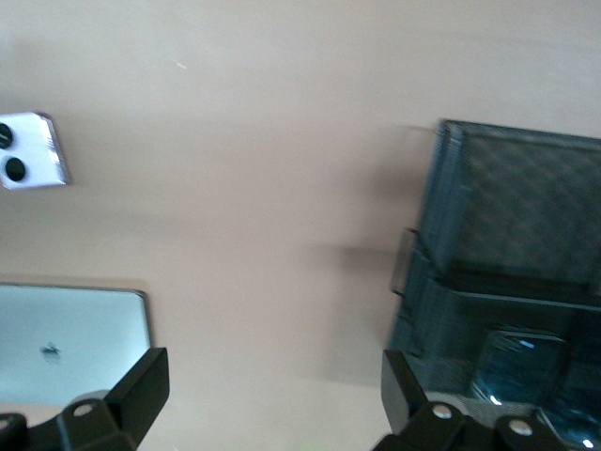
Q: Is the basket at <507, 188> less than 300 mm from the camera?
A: Nope.
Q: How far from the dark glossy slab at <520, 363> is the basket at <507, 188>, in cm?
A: 19.8 cm.
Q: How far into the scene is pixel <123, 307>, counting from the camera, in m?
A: 0.510 m.
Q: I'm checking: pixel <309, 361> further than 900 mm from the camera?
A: Nope.
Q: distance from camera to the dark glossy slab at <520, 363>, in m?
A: 0.348 m.
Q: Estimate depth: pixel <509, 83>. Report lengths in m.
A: 0.395 m.
